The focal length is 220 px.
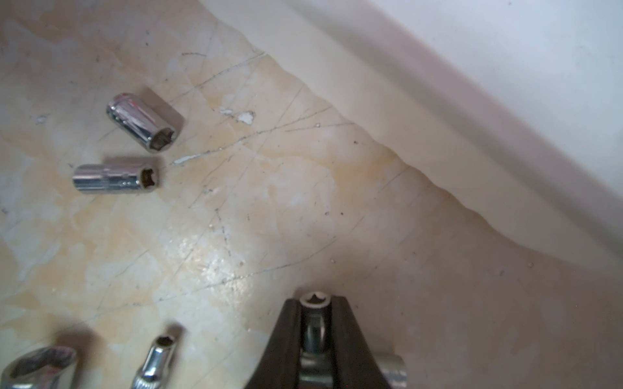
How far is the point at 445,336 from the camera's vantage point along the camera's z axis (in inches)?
4.11

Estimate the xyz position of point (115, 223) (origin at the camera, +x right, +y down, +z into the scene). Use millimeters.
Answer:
(-89, 14, 98)

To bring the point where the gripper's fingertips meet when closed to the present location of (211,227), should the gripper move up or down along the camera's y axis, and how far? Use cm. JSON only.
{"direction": "up", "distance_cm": 3.5}

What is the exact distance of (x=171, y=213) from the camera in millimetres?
99

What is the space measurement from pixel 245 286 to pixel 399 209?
79 mm

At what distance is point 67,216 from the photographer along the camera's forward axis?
0.318 feet

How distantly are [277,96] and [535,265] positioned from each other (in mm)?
146

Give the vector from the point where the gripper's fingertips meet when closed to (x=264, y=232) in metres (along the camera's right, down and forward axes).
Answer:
(-0.023, -0.033, 0.006)

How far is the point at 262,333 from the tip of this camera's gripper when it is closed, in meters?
0.027

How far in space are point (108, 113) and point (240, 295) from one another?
0.089 meters

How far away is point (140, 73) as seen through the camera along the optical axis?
0.099 meters

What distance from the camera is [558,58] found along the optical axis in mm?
104

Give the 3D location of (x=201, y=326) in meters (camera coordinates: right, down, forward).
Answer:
(-0.051, 0.057, 0.099)

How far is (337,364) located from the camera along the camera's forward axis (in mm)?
67

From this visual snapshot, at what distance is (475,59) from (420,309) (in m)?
0.113

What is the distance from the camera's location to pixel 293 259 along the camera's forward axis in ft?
0.332

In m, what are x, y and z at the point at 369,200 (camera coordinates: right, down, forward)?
(0.027, 0.004, 0.103)

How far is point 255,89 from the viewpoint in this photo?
0.331ft

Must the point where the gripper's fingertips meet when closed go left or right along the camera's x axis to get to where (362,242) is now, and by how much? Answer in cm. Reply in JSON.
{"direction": "right", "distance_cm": 2.2}

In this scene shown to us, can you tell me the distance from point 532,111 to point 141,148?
183mm

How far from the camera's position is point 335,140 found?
102mm
